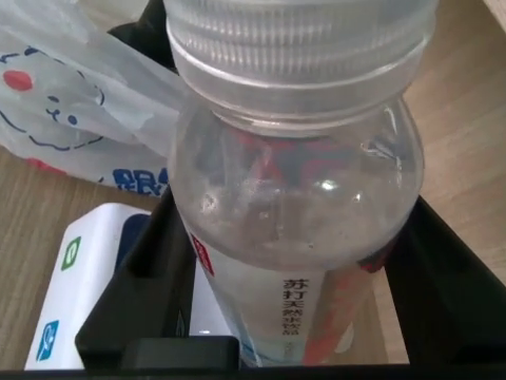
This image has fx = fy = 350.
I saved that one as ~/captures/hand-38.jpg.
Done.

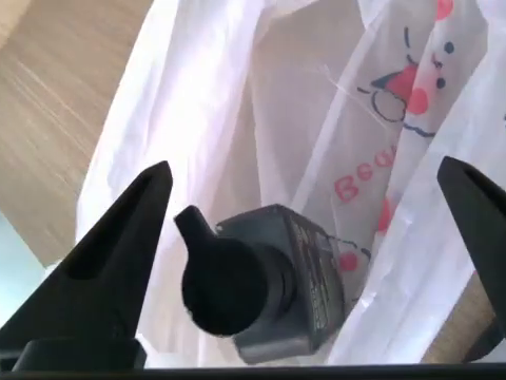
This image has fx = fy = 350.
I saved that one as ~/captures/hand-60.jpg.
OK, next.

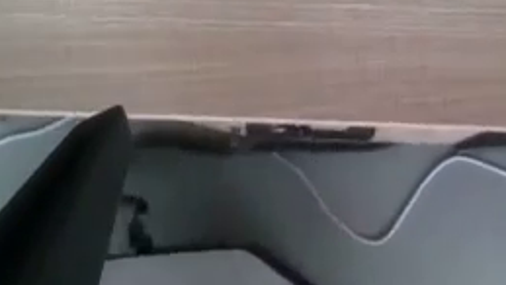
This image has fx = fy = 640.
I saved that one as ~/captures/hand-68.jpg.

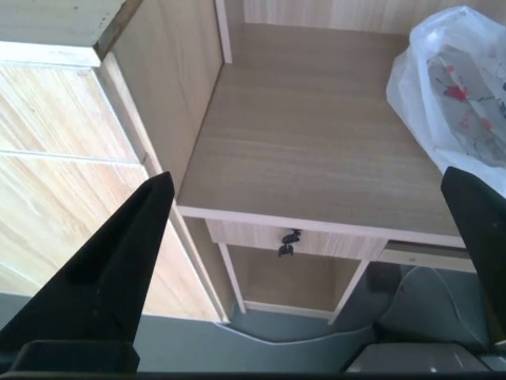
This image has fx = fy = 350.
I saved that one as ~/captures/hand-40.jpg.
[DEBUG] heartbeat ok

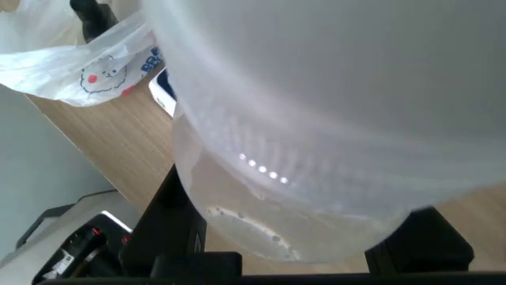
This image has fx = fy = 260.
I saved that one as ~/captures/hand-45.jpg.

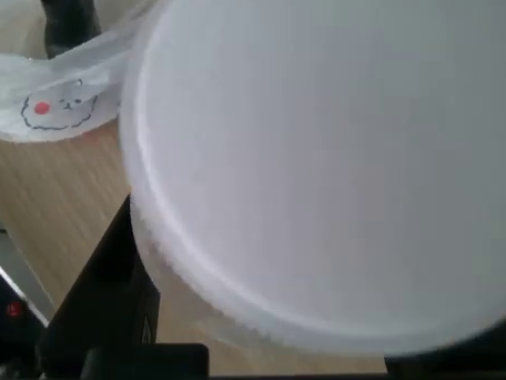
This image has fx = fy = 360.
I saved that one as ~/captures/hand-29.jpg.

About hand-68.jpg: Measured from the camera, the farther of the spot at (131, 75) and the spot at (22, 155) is the spot at (22, 155).
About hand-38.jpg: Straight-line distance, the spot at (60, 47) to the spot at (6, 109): 6.2 centimeters.
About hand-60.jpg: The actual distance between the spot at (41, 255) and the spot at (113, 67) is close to 16.8 centimeters.
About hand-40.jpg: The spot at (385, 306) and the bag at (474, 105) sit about 68.4 centimeters from each other.
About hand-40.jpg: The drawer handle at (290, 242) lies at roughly 50.0 centimeters from the camera.
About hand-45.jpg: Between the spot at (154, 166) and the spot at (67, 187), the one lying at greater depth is the spot at (67, 187).
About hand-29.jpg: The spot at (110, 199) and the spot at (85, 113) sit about 8.7 centimeters from each other.
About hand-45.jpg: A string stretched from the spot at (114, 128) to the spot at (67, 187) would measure 78.9 centimeters.
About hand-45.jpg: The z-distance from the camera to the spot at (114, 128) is 40.3 centimeters.
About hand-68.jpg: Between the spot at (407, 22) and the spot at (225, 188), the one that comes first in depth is the spot at (407, 22).
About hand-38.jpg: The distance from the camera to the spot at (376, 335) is 32.8 centimeters.
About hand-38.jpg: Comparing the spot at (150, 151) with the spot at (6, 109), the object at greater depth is the spot at (150, 151).
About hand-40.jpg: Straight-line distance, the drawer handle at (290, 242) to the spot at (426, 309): 75.6 centimeters.
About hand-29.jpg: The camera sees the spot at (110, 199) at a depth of 34.7 centimeters.
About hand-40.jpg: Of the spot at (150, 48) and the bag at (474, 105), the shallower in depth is the spot at (150, 48).
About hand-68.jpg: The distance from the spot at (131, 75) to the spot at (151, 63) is 1.5 centimeters.
